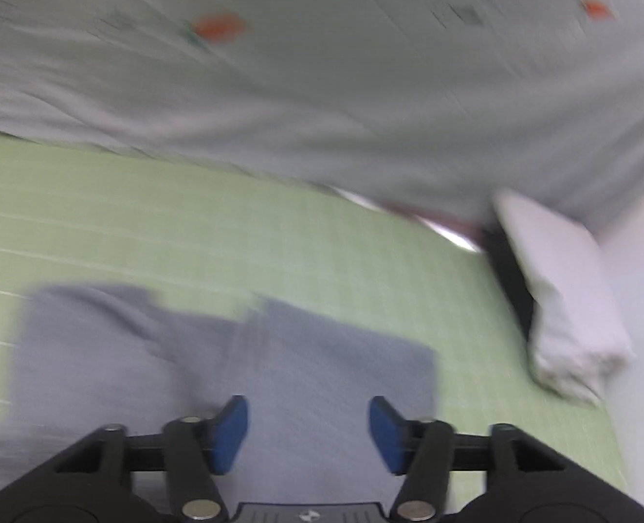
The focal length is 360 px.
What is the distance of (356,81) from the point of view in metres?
0.455

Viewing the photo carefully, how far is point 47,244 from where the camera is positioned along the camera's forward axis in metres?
0.241

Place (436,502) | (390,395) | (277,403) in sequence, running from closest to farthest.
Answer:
(436,502) < (277,403) < (390,395)

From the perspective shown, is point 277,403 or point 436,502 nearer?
point 436,502

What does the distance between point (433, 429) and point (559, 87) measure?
58.2 cm

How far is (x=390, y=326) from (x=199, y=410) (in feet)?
0.637

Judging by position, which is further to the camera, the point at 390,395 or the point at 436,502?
the point at 390,395

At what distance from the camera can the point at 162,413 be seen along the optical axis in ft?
0.620

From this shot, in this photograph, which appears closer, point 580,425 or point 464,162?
point 580,425

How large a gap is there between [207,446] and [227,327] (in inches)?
6.57

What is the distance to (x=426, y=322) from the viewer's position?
1.170ft

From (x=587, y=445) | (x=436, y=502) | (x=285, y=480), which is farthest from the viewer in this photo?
(x=587, y=445)

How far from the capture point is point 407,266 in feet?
1.354

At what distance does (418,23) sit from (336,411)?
1.516 ft

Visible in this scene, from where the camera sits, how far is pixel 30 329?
189 mm

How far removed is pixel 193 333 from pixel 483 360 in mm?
297

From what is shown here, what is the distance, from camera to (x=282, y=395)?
0.227 metres

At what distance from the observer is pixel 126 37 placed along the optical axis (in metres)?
0.355

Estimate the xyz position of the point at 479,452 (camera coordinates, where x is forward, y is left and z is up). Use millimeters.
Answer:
(85, -46, -52)

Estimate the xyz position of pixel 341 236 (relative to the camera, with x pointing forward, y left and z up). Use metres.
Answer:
(0.401, -0.022, 0.028)

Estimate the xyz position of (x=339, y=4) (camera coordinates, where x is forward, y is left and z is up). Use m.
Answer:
(0.368, -0.025, 0.327)

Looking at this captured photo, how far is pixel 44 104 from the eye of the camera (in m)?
0.363

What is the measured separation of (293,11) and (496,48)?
277mm
